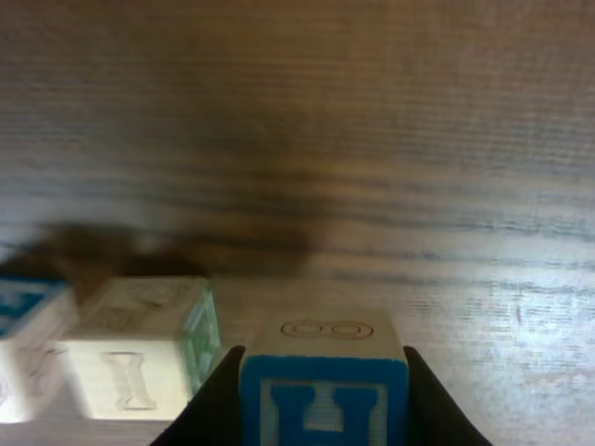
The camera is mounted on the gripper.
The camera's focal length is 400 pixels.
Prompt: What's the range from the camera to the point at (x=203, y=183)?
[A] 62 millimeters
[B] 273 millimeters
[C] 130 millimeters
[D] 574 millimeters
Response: [C] 130 millimeters

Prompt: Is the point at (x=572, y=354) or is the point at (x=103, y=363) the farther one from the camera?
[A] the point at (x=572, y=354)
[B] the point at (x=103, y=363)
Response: [A] the point at (x=572, y=354)

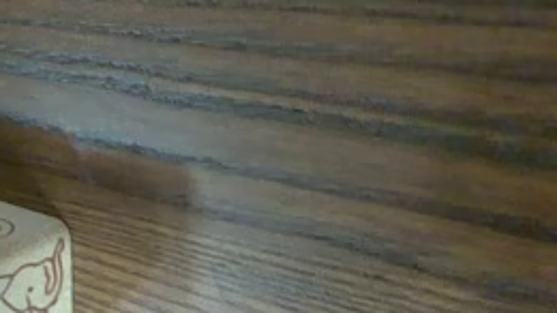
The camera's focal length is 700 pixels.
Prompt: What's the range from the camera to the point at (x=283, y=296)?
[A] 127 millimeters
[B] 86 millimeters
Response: [A] 127 millimeters

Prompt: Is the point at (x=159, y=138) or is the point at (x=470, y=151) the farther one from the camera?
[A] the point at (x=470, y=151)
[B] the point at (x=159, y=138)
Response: [B] the point at (x=159, y=138)

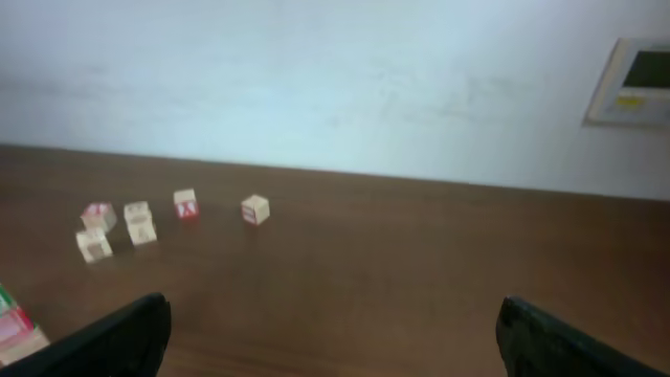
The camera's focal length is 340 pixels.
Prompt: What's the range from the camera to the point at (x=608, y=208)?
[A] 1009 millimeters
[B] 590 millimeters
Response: [B] 590 millimeters

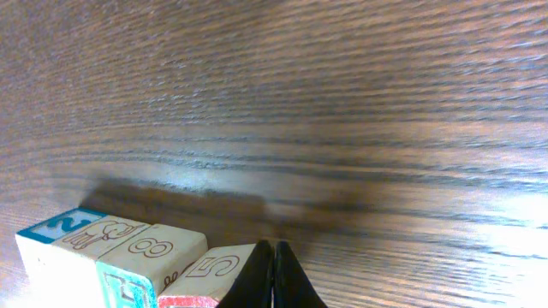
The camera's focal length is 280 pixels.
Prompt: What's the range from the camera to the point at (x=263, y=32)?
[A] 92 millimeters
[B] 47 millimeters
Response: [A] 92 millimeters

